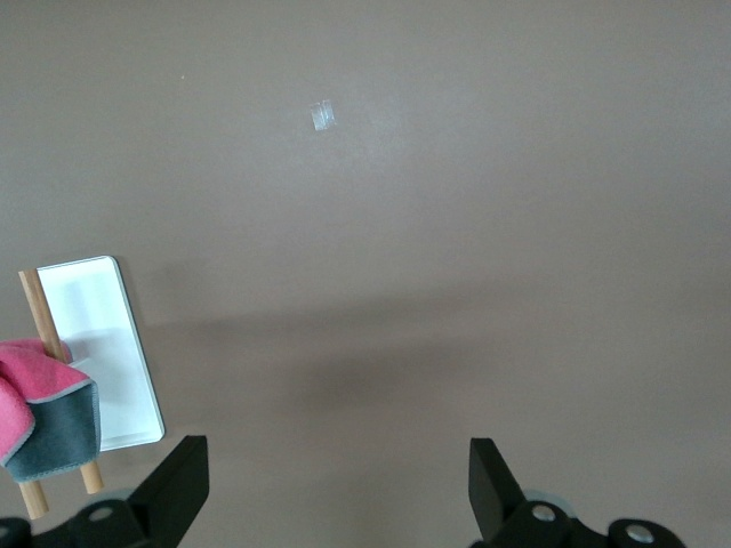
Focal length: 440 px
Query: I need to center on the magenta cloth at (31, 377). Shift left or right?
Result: left
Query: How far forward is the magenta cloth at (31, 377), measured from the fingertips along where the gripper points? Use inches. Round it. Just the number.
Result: 10
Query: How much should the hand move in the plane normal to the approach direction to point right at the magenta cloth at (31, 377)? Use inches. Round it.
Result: left 12, down 2
